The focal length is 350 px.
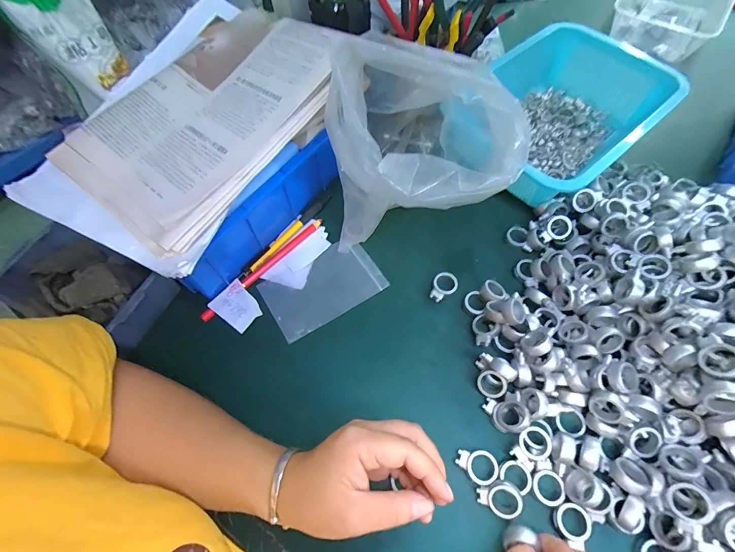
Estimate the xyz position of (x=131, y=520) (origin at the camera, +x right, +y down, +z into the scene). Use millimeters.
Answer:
(-135, 140, 203)

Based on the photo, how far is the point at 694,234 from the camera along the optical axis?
1.121 ft

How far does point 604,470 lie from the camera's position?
30.1 cm

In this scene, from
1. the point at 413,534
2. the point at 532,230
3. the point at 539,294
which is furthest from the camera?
the point at 532,230

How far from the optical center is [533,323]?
0.347 meters

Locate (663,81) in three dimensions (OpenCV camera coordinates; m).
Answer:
(0.379, -0.248, 0.453)

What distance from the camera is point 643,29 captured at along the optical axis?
1.891 ft

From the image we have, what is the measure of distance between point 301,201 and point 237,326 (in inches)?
6.48

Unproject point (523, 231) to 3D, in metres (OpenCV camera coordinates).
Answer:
(0.179, -0.052, 0.408)

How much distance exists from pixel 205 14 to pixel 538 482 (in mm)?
677

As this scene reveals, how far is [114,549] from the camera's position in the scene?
18.3cm

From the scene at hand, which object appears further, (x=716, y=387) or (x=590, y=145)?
(x=590, y=145)

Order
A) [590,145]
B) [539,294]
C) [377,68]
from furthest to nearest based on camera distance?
[590,145] > [539,294] > [377,68]

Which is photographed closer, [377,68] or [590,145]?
[377,68]

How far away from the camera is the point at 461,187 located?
314 mm

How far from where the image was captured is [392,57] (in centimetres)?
29.9

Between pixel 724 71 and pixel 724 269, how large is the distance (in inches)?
16.75

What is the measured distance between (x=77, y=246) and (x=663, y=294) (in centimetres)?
60.2

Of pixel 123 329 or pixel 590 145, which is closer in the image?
pixel 123 329

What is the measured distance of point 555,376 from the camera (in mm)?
324

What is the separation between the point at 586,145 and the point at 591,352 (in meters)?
0.295

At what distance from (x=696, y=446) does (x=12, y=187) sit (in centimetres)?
67.0

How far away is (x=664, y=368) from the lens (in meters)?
0.301
